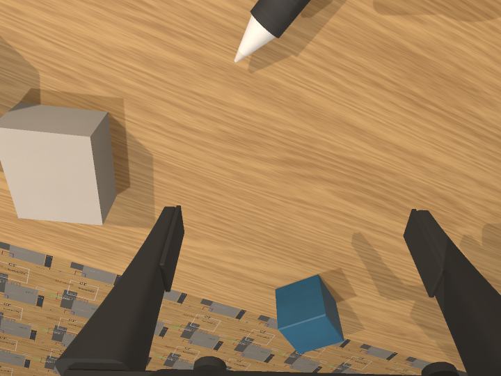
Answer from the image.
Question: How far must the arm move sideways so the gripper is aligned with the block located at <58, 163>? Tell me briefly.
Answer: Something like 0.114m to the left.

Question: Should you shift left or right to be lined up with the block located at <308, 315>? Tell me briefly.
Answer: From what I can see, right.

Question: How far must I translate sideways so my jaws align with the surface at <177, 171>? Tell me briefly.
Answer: Just about 0.060m to the left.

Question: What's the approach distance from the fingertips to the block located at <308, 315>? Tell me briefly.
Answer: Approximately 0.081m.

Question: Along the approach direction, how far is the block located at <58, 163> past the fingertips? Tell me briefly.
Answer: About 0.082m.

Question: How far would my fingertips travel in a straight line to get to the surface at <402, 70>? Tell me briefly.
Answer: 0.133m away.

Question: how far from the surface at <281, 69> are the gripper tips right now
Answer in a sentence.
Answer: I estimate 0.114m.

